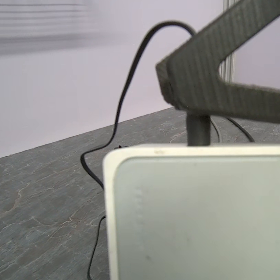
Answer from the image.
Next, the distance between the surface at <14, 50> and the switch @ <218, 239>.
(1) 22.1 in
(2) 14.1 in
(1) 22.1 in
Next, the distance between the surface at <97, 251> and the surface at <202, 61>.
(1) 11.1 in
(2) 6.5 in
(1) 11.1 in
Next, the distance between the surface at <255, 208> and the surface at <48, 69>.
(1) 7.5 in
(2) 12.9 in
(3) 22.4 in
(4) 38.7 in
(3) 22.4 in
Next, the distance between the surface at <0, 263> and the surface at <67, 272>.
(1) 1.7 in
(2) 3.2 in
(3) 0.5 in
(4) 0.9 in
(2) 3.2 in
